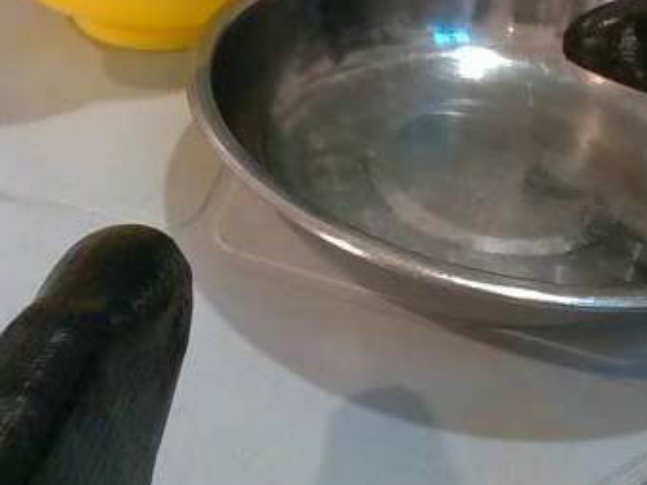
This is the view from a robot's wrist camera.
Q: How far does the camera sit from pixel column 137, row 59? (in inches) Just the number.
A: 9.7
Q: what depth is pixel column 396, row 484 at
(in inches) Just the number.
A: 5.4
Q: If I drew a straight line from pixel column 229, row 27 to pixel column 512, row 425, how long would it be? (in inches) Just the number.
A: 4.9
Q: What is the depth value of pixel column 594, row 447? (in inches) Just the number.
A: 5.6
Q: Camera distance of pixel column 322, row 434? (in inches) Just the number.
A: 5.7
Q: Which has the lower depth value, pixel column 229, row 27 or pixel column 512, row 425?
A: pixel column 512, row 425
